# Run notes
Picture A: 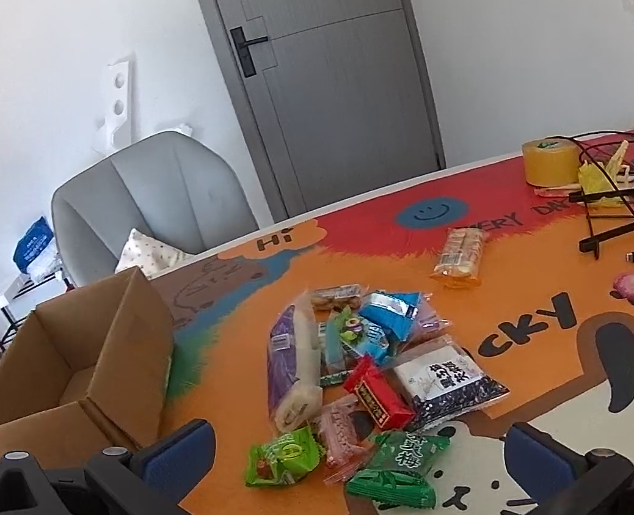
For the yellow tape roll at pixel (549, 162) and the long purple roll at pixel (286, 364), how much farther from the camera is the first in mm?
The range offset of the yellow tape roll at pixel (549, 162) beyond the long purple roll at pixel (286, 364) is 199 millimetres.
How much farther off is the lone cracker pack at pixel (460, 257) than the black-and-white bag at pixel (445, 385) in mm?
The depth gap between the black-and-white bag at pixel (445, 385) and the farther lone cracker pack at pixel (460, 257) is 141 millimetres.
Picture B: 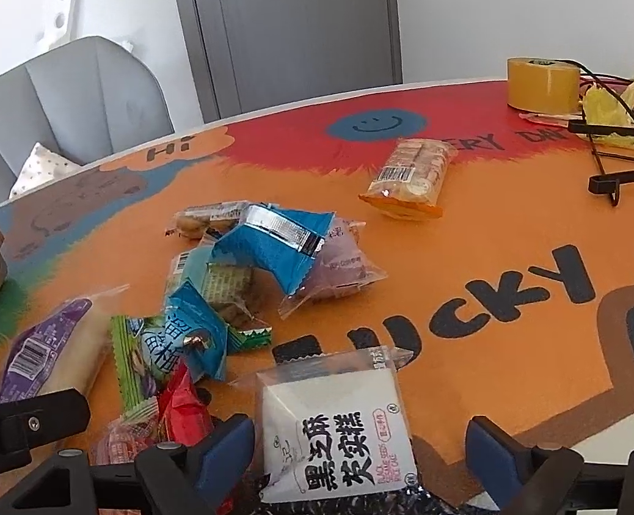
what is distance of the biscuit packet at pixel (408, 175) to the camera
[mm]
The camera depth at the biscuit packet at pixel (408, 175) is 273 millimetres.
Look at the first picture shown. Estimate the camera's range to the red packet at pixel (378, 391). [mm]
The camera sees the red packet at pixel (378, 391) at a depth of 306 millimetres.
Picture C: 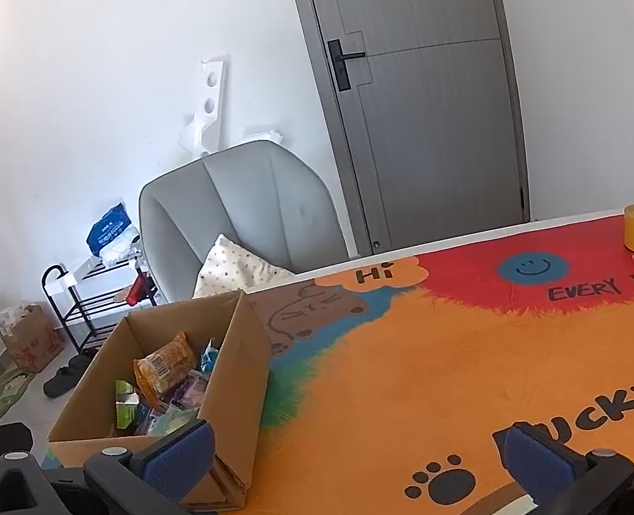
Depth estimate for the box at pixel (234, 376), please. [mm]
The box at pixel (234, 376) sits 370 millimetres from the camera.
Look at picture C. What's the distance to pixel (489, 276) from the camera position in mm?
Pixel (489, 276) appears at a camera distance of 560 millimetres.
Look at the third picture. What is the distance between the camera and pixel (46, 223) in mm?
By my estimate, pixel (46, 223) is 2212 millimetres from the camera.
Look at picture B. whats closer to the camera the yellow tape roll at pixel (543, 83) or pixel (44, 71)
The nearer to the camera, of the yellow tape roll at pixel (543, 83) and pixel (44, 71), is the yellow tape roll at pixel (543, 83).
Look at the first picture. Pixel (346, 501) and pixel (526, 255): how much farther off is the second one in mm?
From the camera, pixel (526, 255) is more distant than pixel (346, 501) by 177 millimetres.
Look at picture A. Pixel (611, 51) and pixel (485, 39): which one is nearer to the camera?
Comparing pixel (611, 51) with pixel (485, 39), the nearer to the camera is pixel (611, 51).
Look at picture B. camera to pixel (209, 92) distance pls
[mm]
Pixel (209, 92) has a depth from the camera of 1809 millimetres.
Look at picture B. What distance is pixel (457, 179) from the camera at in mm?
The distance between the lens and pixel (457, 179) is 314 millimetres.
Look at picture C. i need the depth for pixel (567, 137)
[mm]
From the lens, pixel (567, 137) is about 1470 millimetres away.
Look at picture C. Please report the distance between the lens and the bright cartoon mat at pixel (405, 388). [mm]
The camera depth at the bright cartoon mat at pixel (405, 388) is 416 millimetres.
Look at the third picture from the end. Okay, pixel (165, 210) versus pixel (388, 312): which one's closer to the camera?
Pixel (165, 210) and pixel (388, 312) differ in depth, and the closer of them is pixel (388, 312).
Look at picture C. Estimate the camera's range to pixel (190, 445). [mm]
Looking through the camera, pixel (190, 445) is about 114 millimetres away.
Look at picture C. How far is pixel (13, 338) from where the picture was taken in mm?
Along the camera's viewing axis, pixel (13, 338) is 2170 millimetres out.
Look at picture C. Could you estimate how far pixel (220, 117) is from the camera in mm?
Pixel (220, 117) sits 1938 millimetres from the camera.
